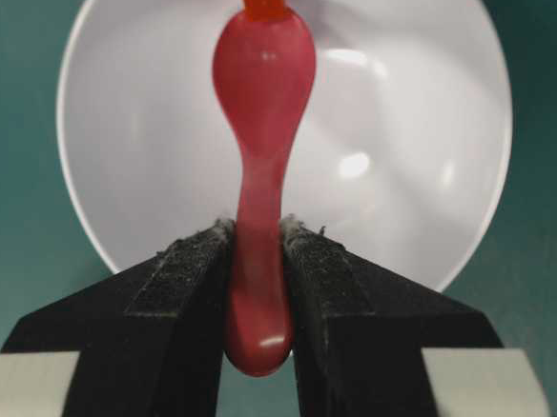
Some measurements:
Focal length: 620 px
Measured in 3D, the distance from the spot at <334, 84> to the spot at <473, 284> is 108 millimetres.
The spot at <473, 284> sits 276 millimetres from the camera.
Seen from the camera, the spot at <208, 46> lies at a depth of 249 millimetres.
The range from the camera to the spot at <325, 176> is 263 millimetres.
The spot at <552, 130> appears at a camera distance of 258 millimetres.
